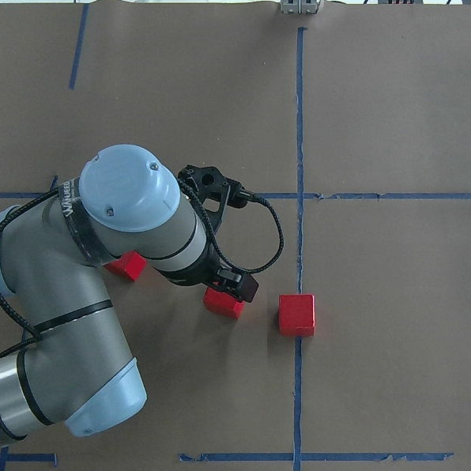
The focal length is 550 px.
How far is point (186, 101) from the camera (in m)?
0.965
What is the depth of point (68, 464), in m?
0.751
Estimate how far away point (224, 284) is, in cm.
70.7
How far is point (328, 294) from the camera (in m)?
0.840
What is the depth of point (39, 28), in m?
1.020
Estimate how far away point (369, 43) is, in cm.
101.3
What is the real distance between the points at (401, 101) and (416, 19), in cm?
18.4
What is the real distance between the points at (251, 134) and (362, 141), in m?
0.188
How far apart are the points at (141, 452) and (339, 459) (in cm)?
27.2
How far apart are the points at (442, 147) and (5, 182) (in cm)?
72.3
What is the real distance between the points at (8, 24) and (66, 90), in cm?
19.7
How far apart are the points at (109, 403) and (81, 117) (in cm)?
61.7
